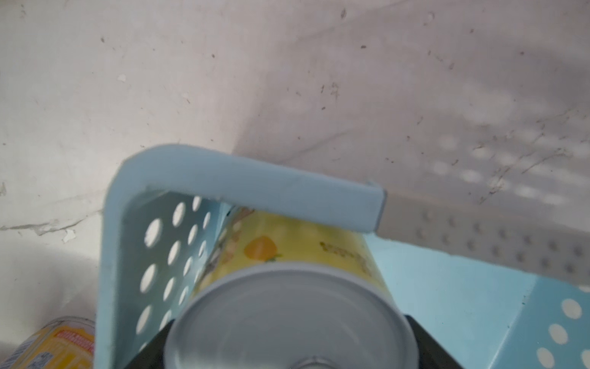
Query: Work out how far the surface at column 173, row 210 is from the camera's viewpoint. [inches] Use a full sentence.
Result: The depth of the surface at column 173, row 210 is 3.3 in.
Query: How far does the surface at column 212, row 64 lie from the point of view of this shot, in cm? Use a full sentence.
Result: The surface at column 212, row 64 lies at roughly 13.2 cm from the camera.
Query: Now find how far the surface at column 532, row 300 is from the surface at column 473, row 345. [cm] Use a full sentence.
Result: The straight-line distance between the surface at column 473, row 345 and the surface at column 532, row 300 is 4.3 cm.
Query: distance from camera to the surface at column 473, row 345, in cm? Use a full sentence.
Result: The surface at column 473, row 345 sits 16.7 cm from the camera.
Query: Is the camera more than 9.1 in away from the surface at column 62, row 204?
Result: no
